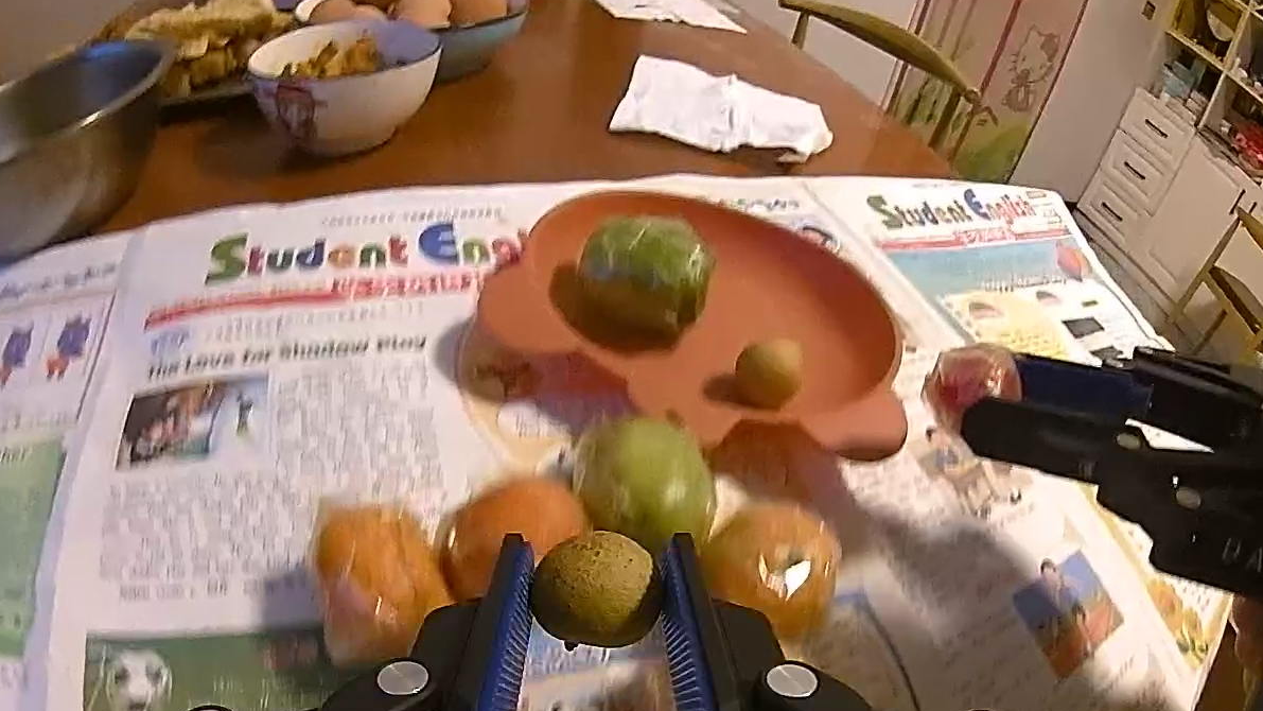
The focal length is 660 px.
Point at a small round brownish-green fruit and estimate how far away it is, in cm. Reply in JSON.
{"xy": [596, 592], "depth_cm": 11.0}
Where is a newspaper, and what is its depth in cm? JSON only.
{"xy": [42, 491], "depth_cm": 17.0}
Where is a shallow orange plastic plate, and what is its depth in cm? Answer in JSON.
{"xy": [779, 280], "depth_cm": 29.3}
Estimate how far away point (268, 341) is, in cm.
22.9
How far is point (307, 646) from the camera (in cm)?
16.0
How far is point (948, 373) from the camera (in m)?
0.171
